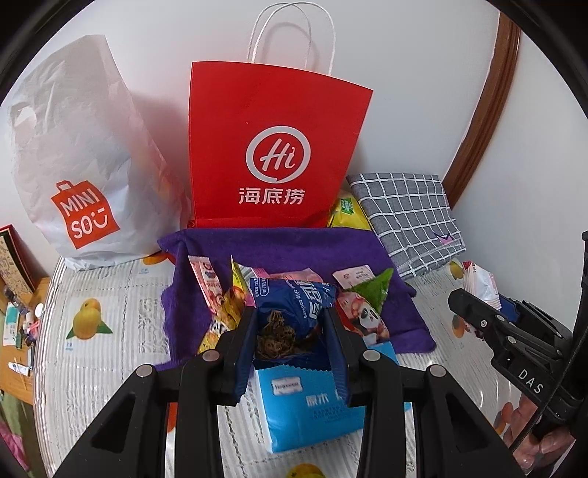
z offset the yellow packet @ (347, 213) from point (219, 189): 11.9 cm.
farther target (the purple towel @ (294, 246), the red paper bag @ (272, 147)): The purple towel.
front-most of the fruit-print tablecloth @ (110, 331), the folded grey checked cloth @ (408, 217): The fruit-print tablecloth.
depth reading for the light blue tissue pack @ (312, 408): 16.5 cm.
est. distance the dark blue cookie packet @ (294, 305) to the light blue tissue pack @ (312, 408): 12.0 cm.
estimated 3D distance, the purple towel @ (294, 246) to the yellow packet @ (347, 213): 12.3 cm.
